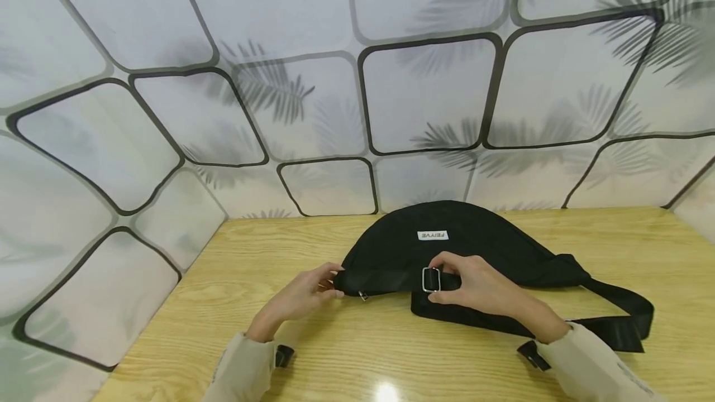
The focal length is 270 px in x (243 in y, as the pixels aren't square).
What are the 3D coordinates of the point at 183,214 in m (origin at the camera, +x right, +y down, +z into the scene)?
(-0.364, 0.033, 0.563)

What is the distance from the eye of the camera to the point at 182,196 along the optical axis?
0.56 meters

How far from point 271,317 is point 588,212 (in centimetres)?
64.8

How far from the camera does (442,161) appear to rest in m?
0.51

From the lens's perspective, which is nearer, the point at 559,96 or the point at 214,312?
the point at 559,96

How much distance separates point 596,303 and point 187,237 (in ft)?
2.48

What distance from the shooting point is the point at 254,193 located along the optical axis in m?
0.61

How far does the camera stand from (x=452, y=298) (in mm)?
351

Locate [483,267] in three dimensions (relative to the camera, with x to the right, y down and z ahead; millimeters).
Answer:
(165, 96, 347)

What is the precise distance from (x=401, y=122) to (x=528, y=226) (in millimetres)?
354

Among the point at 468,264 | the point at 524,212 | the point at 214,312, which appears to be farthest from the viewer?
the point at 524,212

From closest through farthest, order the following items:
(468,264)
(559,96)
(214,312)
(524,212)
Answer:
1. (468,264)
2. (559,96)
3. (214,312)
4. (524,212)

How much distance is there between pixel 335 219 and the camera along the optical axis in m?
0.64

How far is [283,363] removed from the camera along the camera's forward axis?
0.37 meters

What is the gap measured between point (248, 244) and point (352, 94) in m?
0.43

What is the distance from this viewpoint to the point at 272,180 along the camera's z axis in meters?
0.57

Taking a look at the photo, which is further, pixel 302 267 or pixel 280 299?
pixel 302 267

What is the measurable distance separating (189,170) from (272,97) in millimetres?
281

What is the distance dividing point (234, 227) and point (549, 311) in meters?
0.64

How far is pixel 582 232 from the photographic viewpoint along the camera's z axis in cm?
51.7

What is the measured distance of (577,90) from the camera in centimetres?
39.1

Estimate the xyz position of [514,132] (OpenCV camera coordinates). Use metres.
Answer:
(0.264, -0.125, 0.448)
